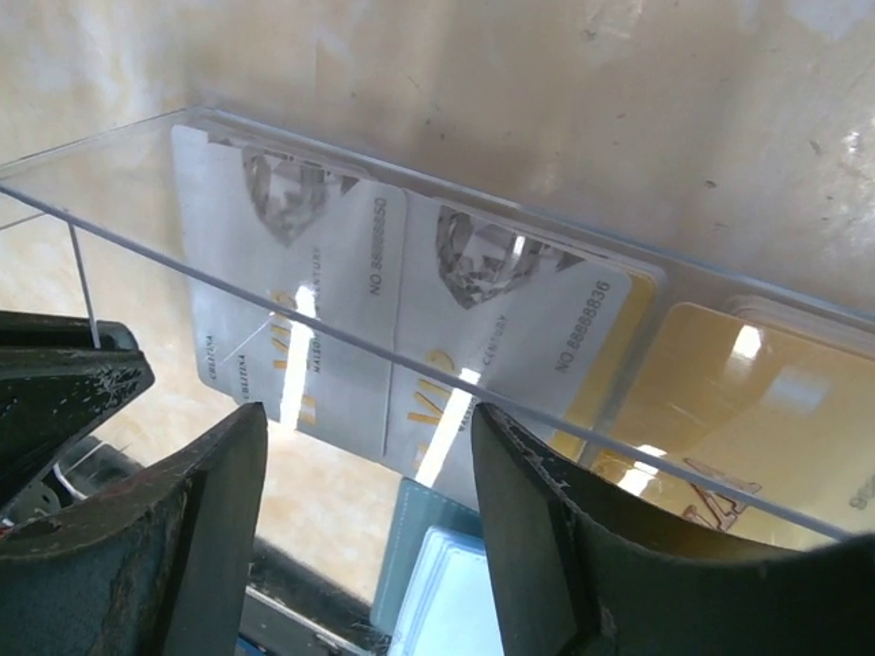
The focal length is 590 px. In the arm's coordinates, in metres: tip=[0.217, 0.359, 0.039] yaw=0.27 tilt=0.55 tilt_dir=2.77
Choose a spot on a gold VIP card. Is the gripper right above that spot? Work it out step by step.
Gold VIP card: pixel (808, 424)
Spot straight below the gripper: (388, 388)
Gap right in the picture ≈ 0.092 m
Gap up in the picture ≈ 0.020 m (as if seen from straight overhead; perspective puts the point's pixel below the landing spot)
Picture right, in the arm's axes = (cos(yaw), sin(yaw)) = (cos(0.27), sin(0.27)) = (0.964, 0.267)
Picture up, in the arm's axes = (-sin(yaw), cos(yaw)) = (-0.267, 0.964)
Move = gap right * picture right + gap up * picture up = 0.092 * (0.964, 0.267) + 0.020 * (-0.267, 0.964) = (0.083, 0.044) m
Target = tip + move = (0.217, 0.359) + (0.083, 0.044) = (0.300, 0.403) m
Length of the move = sqrt(0.083^2 + 0.044^2) = 0.094 m
Lined up (within 0.02 m)? 0.094 >= 0.02, so no
